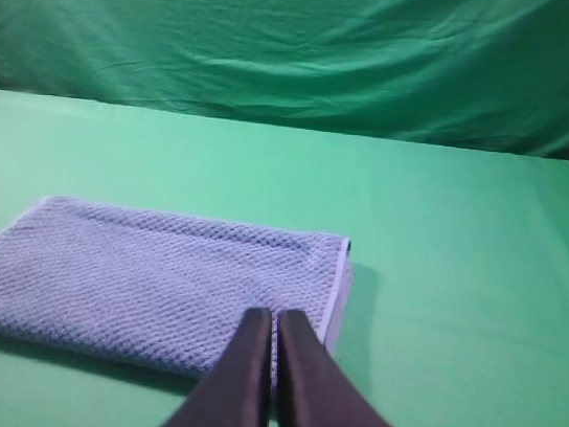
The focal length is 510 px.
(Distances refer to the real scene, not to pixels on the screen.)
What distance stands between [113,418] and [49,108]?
0.666 metres

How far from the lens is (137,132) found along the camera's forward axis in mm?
852

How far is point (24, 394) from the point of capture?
1.559ft

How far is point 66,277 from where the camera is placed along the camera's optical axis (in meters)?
0.553

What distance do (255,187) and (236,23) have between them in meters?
0.287

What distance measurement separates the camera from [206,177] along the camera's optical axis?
740mm

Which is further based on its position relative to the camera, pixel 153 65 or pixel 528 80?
pixel 153 65

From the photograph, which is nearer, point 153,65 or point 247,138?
point 247,138

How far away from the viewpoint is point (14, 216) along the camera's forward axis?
0.685 m

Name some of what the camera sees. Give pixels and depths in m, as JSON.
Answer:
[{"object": "towel", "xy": [146, 278], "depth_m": 0.549}]

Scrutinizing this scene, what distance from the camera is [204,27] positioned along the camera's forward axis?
83.6 centimetres

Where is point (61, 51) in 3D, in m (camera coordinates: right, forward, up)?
(-0.411, 0.936, 0.298)

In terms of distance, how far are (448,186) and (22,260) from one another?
53.7cm

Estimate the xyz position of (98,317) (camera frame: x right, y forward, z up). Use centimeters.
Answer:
(-18.2, 50.8, -10.2)

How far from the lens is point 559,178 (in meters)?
0.714

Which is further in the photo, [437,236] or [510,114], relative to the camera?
[510,114]

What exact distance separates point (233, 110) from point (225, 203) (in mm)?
283

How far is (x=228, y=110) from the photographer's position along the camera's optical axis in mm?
917
